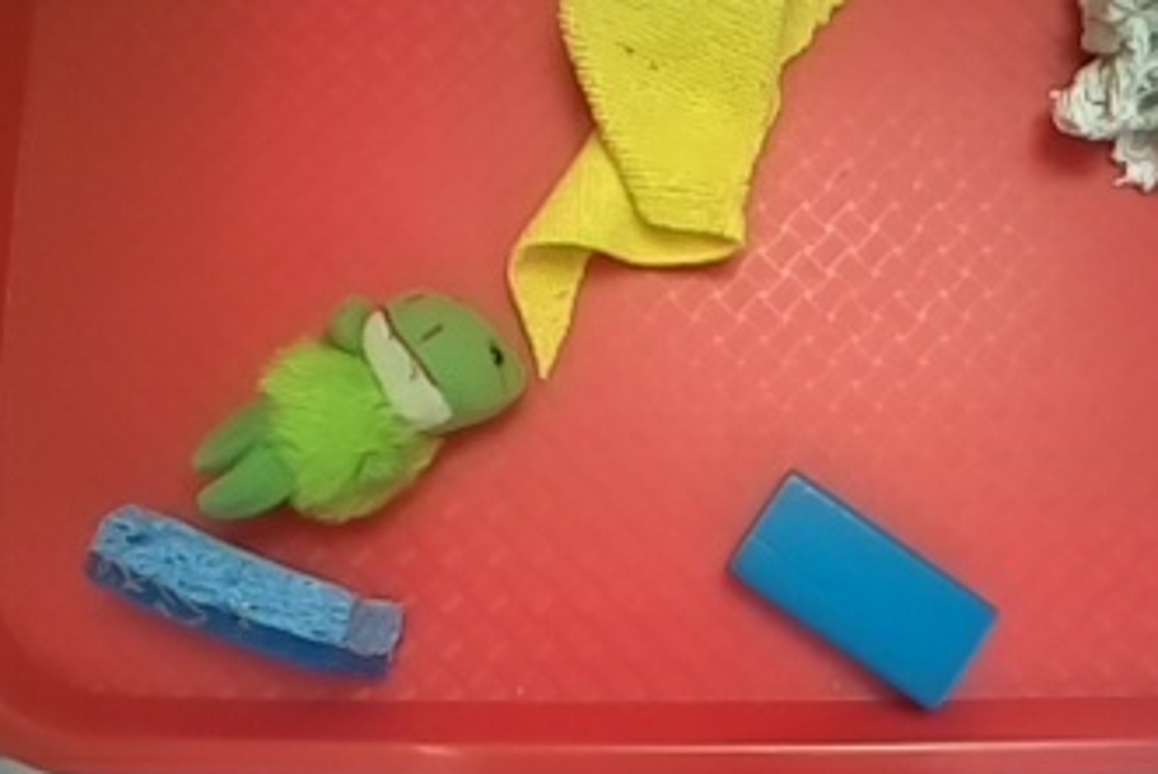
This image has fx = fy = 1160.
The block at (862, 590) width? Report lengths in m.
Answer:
around 0.031 metres
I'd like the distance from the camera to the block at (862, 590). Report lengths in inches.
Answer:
around 11.1 inches
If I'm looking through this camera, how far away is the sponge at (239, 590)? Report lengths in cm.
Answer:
around 27.4 centimetres
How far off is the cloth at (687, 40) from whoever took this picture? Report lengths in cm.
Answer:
around 29.3 centimetres
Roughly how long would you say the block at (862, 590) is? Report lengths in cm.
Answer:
around 6.4 centimetres
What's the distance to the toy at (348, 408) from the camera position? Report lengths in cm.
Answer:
around 27.7 centimetres
